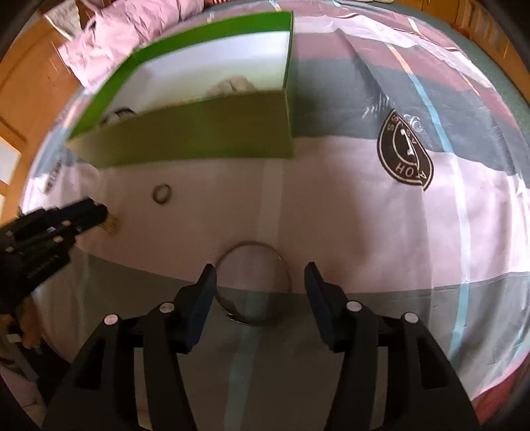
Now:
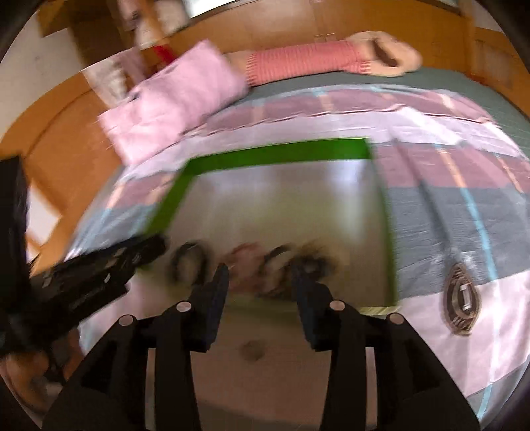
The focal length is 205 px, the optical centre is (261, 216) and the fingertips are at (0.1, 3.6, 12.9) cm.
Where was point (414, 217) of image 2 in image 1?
[344, 79]
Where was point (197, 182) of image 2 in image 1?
[138, 70]
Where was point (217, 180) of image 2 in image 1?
[157, 68]
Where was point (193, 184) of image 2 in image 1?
[135, 72]
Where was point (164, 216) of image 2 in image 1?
[104, 97]
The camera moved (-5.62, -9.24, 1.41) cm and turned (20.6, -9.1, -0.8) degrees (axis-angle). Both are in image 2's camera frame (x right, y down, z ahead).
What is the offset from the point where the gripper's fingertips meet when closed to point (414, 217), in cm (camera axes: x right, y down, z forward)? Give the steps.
In image 1: (344, 79)
Lens distortion: too large to triangulate
Estimated depth ≈ 20.4 cm
Right of the camera ≈ 19.2 cm
Down from the camera ≈ 0.1 cm
Offset = (right, down, depth) - fingertips = (19.2, 0.1, 20.4) - (0.1, 3.6, 12.9) = (19.1, -3.5, 7.5) cm
If I closed now, would that point be between the fingertips? no
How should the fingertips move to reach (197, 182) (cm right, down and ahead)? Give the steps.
In image 1: (138, 70)
Lens distortion: too large to triangulate
Estimated depth ≈ 33.3 cm
Right of the camera ≈ -10.9 cm
Down from the camera ≈ -5.8 cm
Offset = (right, down, depth) - fingertips = (-10.9, -5.8, 33.3) - (0.1, 3.6, 12.9) = (-11.0, -9.4, 20.4) cm
If I closed now, would that point be between the fingertips? no
